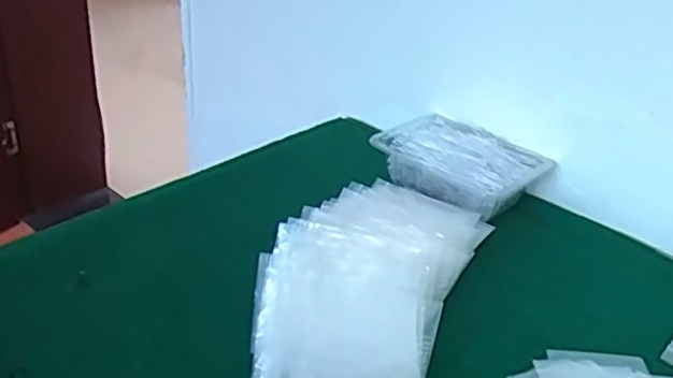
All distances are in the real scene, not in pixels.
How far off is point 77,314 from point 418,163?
39.7 cm

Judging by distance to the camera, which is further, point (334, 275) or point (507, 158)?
point (507, 158)

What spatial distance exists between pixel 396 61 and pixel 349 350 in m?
0.73

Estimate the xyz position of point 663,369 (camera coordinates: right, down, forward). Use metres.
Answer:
(0.268, 0.148, 0.573)

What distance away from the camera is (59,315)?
27.83 inches

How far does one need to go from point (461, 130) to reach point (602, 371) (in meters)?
0.33

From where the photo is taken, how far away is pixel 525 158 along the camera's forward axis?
2.526 ft

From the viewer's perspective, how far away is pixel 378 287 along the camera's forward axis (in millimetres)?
552

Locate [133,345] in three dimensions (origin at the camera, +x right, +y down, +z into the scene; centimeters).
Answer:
(-23.4, 18.1, 80.9)

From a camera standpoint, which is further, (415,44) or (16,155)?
(16,155)

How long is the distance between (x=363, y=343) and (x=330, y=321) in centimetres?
3.0

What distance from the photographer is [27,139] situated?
1.96 metres

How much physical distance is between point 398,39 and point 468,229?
55.4cm

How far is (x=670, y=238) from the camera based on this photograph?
2.487 feet

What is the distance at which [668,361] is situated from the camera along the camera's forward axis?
0.58 metres

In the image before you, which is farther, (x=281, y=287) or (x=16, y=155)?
(x=16, y=155)

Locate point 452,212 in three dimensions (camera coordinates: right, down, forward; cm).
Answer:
(11.9, 2.4, 71.8)

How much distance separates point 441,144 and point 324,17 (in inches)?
17.78

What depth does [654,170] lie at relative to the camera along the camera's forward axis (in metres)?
0.80

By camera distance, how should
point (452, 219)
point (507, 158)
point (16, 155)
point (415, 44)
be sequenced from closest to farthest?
point (452, 219), point (507, 158), point (415, 44), point (16, 155)

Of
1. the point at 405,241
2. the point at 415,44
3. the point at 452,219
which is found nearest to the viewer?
the point at 405,241

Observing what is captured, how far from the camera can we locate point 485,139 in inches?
31.38

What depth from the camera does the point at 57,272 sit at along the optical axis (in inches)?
27.37
